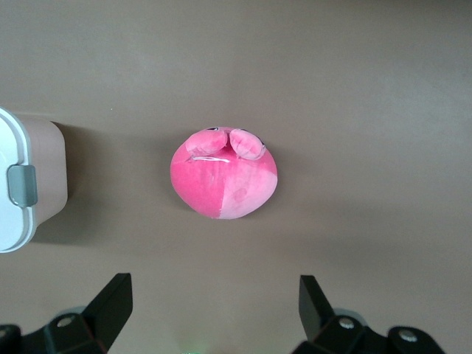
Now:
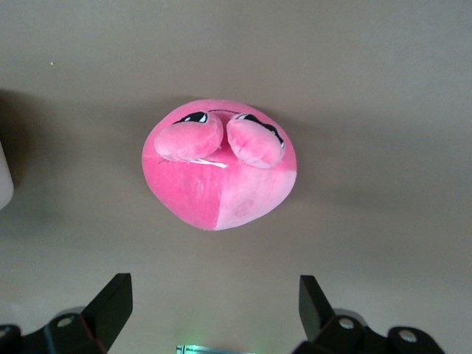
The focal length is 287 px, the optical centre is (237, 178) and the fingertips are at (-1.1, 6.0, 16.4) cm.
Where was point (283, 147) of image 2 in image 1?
[264, 147]
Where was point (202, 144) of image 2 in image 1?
[215, 140]
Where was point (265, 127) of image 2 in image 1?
[253, 134]
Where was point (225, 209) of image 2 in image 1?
[227, 191]
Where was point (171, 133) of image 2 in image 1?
[197, 135]
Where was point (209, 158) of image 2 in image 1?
[218, 156]
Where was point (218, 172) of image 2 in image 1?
[224, 166]
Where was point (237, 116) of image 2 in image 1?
[236, 129]
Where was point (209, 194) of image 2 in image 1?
[217, 182]
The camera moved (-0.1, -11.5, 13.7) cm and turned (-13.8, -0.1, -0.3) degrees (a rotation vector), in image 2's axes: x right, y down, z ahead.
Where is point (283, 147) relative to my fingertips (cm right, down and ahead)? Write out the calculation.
Match in image 1: (264, 147)
Lens distortion: small
Without the rotation = (264, 147) rotated by (13.8, 0.1, 0.3) degrees = (266, 74)
Parallax in y = 74 - 147 = -73 px
Pixels from centre = 74 - 178 = -104 px
Depth = (focal length * move down - pixels from centre * move ahead) / parallax = (287 * (-11.5) - (-104) * 13.7) / (-73) = (-3300.5 - (-1424.8)) / (-73) = -1875.7 / (-73) = 25.7 cm
Right of the camera = (x - centre x) * depth / focal length = (283 - 237) * 25.7 / 287 = 4.1 cm
Down from the camera = (y - centre y) * depth / focal length = (147 - 178) * 25.7 / 287 = -2.8 cm
Offset = (right, down, depth) - fingertips = (4.1, -2.8, 25.7) - (-1.1, 6.0, 16.4) = (5.2, -8.8, 9.3) cm
Would closing now pinch that exact spot? no
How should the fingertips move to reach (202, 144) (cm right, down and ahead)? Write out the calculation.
Match in image 1: (215, 140)
Lens distortion: small
Without the rotation = (215, 140) rotated by (13.8, 0.1, 0.3) degrees = (215, 66)
Parallax in y = 66 - 144 = -78 px
Pixels from centre = 66 - 178 = -112 px
Depth = (focal length * move down - pixels from centre * move ahead) / parallax = (287 * (-11.5) - (-112) * 13.7) / (-78) = (-3300.5 - (-1534.4)) / (-78) = -1766.1 / (-78) = 22.6 cm
Right of the camera = (x - centre x) * depth / focal length = (202 - 237) * 22.6 / 287 = -2.8 cm
Down from the camera = (y - centre y) * depth / focal length = (144 - 178) * 22.6 / 287 = -2.7 cm
Offset = (right, down, depth) - fingertips = (-2.8, -2.7, 22.6) - (-1.1, 6.0, 16.4) = (-1.7, -8.7, 6.2) cm
Would closing now pinch that exact spot? no
